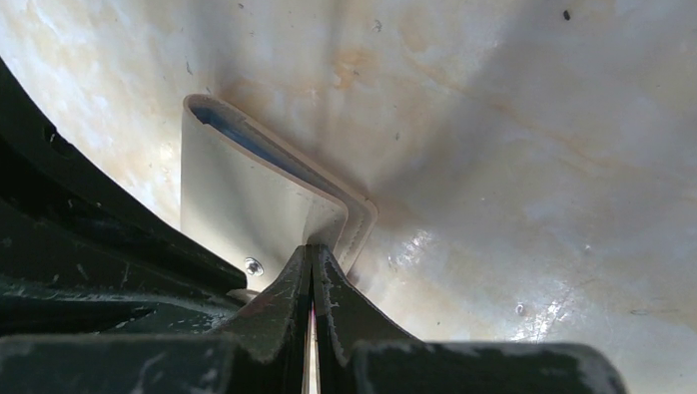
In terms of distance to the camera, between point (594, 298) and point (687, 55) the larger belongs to point (594, 298).
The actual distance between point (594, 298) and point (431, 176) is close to two inches.
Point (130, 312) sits five inches from the camera.
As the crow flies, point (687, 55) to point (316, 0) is three inches.
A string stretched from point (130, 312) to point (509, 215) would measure four inches.
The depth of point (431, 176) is five inches.
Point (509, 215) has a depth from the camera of five inches.
